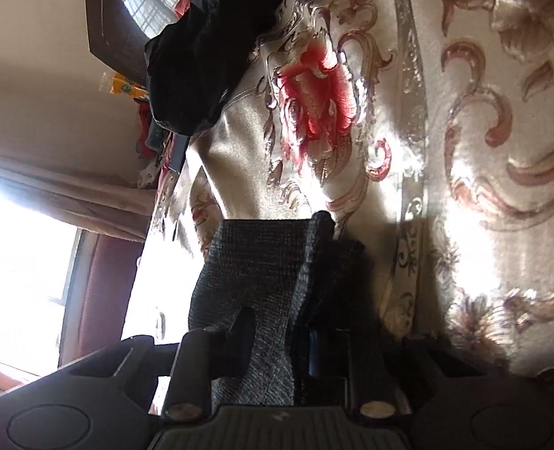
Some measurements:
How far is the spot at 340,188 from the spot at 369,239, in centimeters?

~3.9 centimeters.

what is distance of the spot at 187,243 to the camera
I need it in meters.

~0.365 meters.

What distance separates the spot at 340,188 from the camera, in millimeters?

~164 millimeters.

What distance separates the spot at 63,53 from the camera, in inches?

~59.0 inches.

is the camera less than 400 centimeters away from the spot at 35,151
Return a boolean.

True

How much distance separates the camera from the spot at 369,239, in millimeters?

~134 millimeters.

